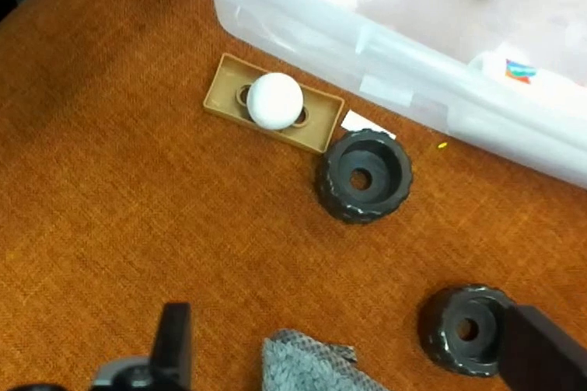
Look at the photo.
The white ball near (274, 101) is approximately 1.4 inches in width.
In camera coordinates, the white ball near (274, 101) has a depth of 14.0 inches.
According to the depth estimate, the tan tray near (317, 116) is 15.1 inches from the camera.
